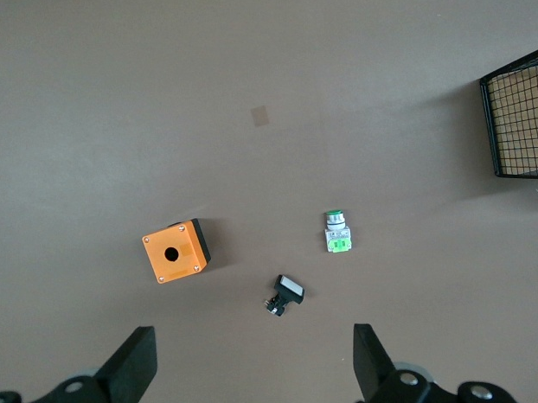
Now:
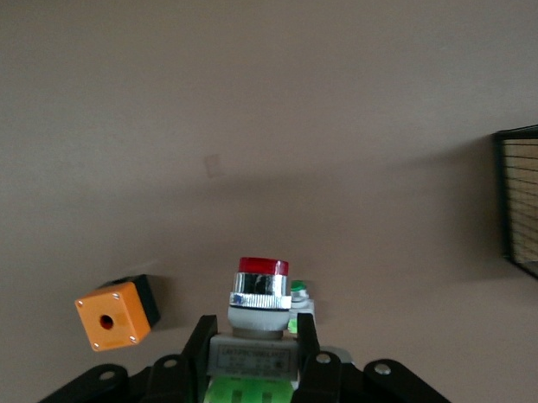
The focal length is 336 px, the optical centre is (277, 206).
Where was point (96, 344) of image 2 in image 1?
[161, 277]
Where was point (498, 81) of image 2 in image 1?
[481, 37]
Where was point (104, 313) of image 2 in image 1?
[169, 246]
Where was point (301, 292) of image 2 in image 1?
[340, 216]
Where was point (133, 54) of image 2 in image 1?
[189, 24]
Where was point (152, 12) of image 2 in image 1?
out of view
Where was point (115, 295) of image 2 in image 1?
[180, 228]
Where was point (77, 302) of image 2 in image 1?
[144, 239]
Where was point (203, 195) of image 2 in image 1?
[251, 141]
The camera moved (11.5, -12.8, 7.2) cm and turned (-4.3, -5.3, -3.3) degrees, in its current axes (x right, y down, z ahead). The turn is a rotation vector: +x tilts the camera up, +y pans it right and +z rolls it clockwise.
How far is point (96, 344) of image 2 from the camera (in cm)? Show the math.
Match in image 1: (161, 277)
Lens distortion: small
Corrected for the turn = (161, 277) rotated by (4.3, 5.3, 3.3) degrees = (193, 244)
Shift in y = 244 - 344 = -100 px
Pixels from centre = 244 - 206 = 38 px
Depth = (focal length × move down - pixels from centre × move ahead) / shift = (336 × (-12.8) - 38 × 7.2) / (-100) = (-4300.8 - 273.6) / (-100) = -4574.4 / (-100) = 45.7 cm
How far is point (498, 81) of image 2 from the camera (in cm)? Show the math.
Match in image 1: (481, 37)
Lens distortion: small
Corrected for the turn = (481, 37) rotated by (4.3, 5.3, 3.3) degrees = (548, 6)
Shift in y = 6 - 81 = -75 px
Pixels from centre = 6 - 206 = -200 px
Depth = (focal length × move down - pixels from centre × move ahead) / shift = (336 × (-12.8) - (-200) × 7.2) / (-75) = (-4300.8 - (-1440)) / (-75) = -2860.8 / (-75) = 38.1 cm
